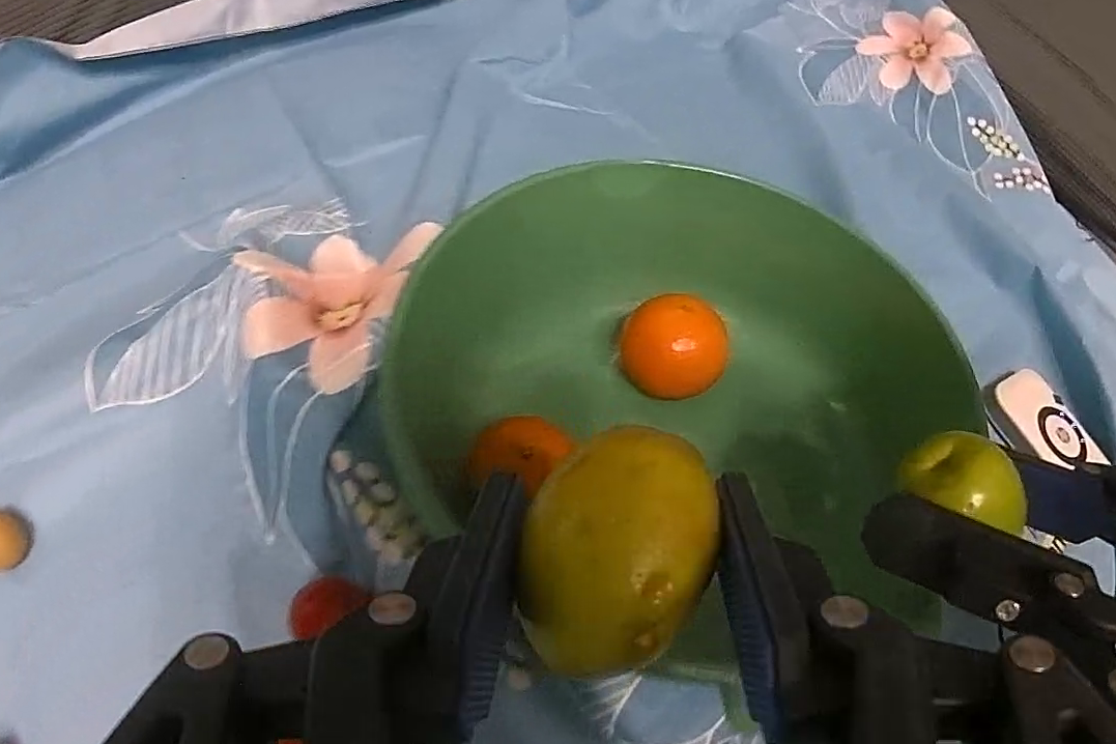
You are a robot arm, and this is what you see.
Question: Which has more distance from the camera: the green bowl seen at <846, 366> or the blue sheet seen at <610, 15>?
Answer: The blue sheet, it's more distant.

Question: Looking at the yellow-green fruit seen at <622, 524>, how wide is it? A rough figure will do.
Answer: 3 centimeters

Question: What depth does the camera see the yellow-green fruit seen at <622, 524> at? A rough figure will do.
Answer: Roughly 9 centimeters.

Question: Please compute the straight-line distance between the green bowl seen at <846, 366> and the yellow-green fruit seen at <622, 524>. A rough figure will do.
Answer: Approximately 20 centimeters.

